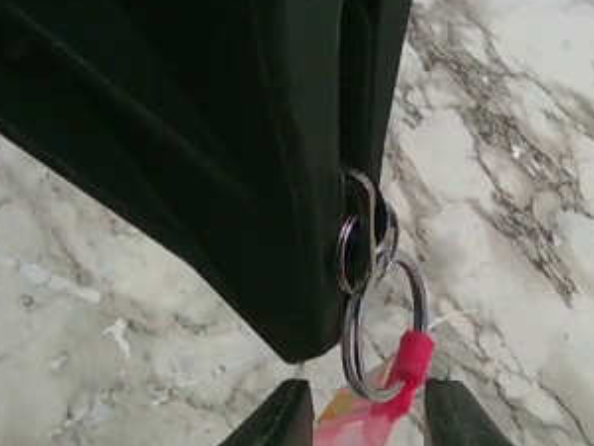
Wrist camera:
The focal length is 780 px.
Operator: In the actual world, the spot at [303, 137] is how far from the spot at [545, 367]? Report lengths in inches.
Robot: 10.7 in.
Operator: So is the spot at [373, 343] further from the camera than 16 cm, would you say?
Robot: Yes.
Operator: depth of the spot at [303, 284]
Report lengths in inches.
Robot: 5.4 in.
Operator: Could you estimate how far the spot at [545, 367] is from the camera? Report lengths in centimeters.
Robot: 34.8 cm.
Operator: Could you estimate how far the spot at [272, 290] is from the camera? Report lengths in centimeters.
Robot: 14.1 cm.
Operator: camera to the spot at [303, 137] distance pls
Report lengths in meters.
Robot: 0.113 m.
